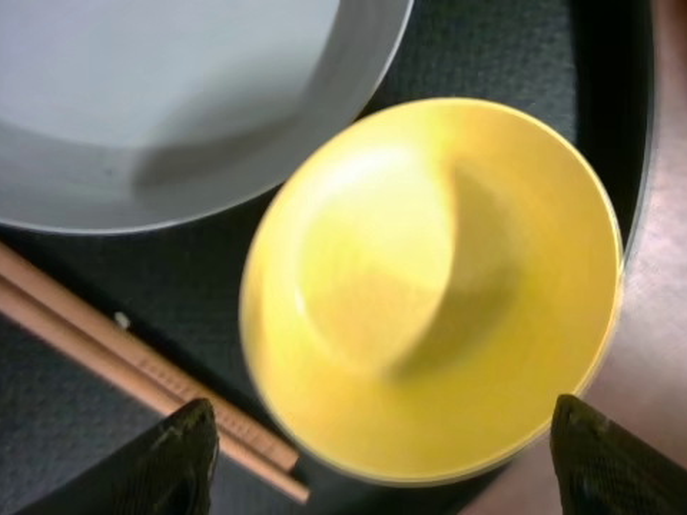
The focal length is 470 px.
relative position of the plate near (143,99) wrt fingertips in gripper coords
7.7 centimetres to the left, 5.3 centimetres up and 8.4 centimetres forward in the hand's frame.
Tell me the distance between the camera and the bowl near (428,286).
Roughly 18.5 centimetres from the viewpoint.
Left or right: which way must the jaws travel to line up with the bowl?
Right, that's it.
